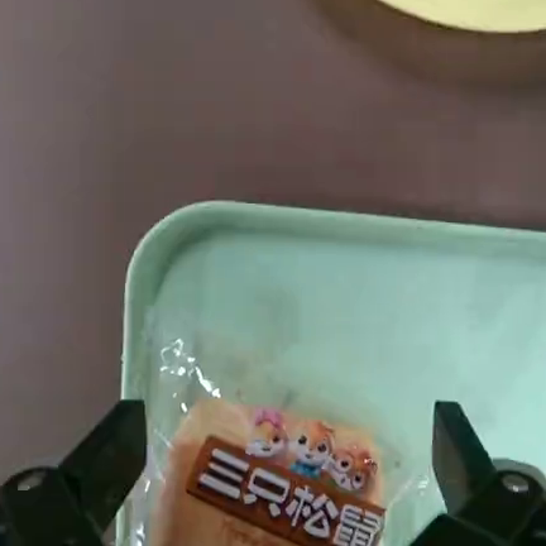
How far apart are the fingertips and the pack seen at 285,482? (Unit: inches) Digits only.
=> 0.8
